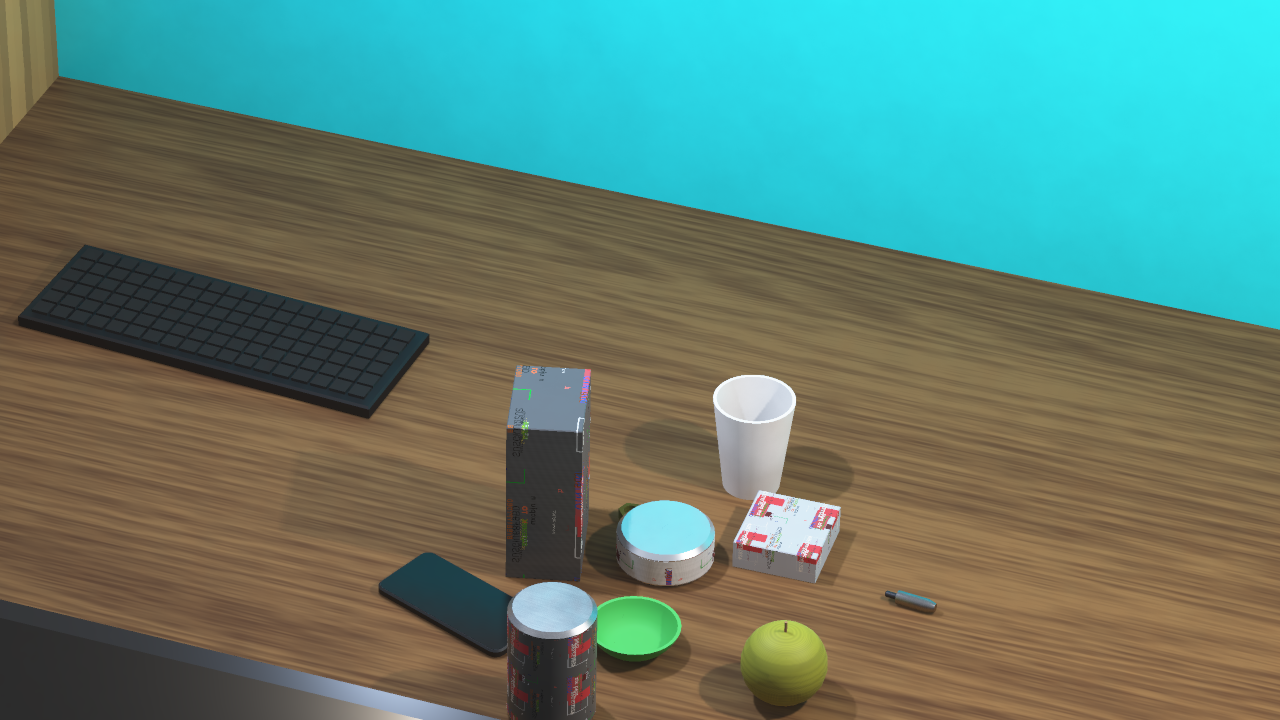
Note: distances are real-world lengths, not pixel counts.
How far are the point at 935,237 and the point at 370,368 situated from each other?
1.870 feet

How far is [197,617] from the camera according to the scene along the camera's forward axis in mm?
3945

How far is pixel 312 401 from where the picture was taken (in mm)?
4195

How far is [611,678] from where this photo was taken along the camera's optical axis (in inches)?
153.11

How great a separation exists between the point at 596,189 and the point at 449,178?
5.66 inches

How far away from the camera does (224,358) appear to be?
4225mm

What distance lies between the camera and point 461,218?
4451 millimetres

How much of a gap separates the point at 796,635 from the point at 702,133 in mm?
739

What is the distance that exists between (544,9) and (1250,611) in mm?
927

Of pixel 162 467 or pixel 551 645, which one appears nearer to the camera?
pixel 551 645

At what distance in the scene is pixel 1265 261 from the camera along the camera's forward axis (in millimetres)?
4290

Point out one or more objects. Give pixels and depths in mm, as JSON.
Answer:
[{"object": "can", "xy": [551, 653], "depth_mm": 3770}, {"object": "keyboard", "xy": [225, 330], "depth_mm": 4261}]

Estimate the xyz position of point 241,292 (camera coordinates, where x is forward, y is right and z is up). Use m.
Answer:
(4.312, -0.371, 0.063)

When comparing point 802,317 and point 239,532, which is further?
point 802,317

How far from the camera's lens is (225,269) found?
14.345 feet

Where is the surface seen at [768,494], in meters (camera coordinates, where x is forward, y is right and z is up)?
(4.056, 0.112, -0.118)

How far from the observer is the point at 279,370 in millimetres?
4212

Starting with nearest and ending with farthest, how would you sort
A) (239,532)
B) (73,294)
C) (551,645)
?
(551,645)
(239,532)
(73,294)
